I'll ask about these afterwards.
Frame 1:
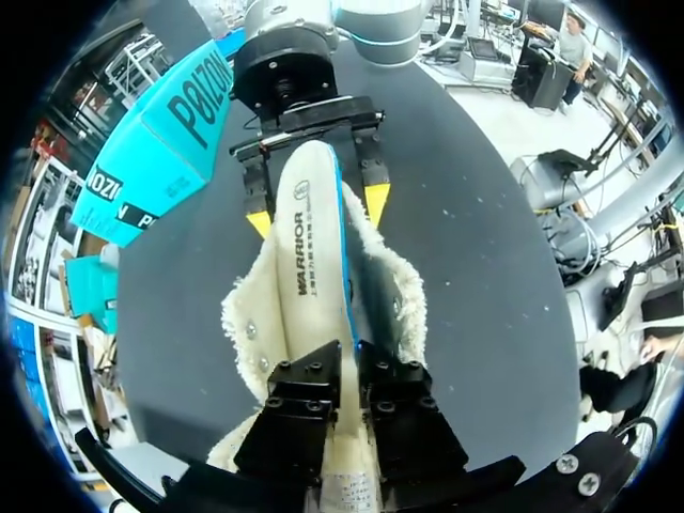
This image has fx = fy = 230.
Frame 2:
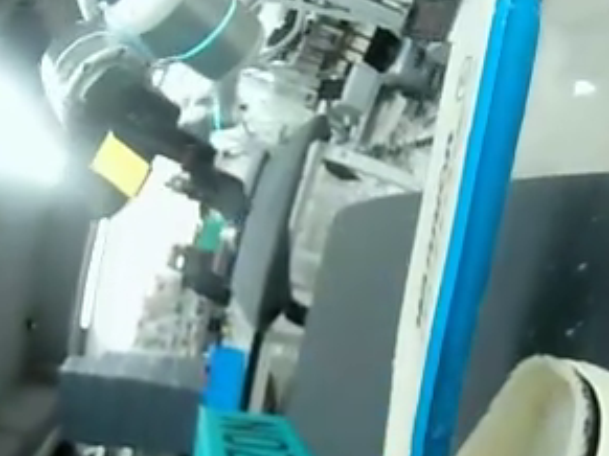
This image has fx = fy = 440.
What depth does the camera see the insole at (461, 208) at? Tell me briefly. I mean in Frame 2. Its depth is about 72 mm.
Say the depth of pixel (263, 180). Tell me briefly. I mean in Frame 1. Estimated at 166 mm.
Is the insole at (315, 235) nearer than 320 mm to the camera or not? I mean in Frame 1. yes
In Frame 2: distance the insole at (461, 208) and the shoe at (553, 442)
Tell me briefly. approx 153 mm
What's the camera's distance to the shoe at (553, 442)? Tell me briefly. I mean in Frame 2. Estimated at 156 mm.
